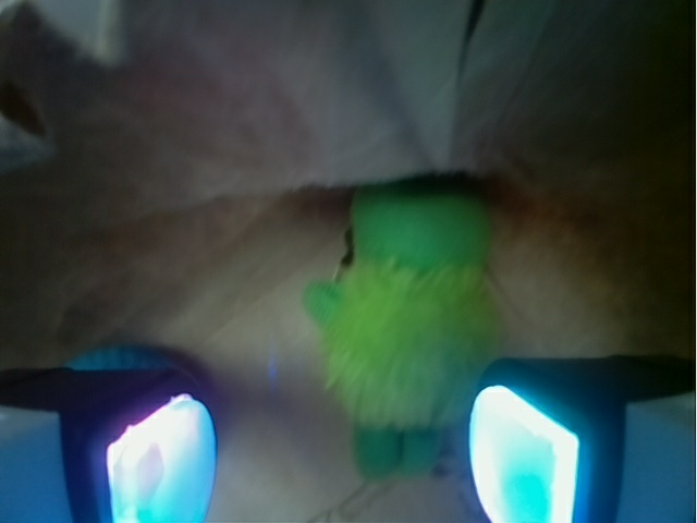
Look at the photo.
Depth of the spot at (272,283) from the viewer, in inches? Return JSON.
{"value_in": 4.5}
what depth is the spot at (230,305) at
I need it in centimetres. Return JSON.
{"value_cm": 11.4}
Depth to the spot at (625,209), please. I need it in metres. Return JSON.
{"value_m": 0.102}
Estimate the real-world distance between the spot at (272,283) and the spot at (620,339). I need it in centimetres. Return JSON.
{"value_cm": 11.0}
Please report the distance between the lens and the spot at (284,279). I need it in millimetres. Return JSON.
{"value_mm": 115}
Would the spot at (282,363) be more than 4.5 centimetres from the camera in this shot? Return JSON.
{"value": true}
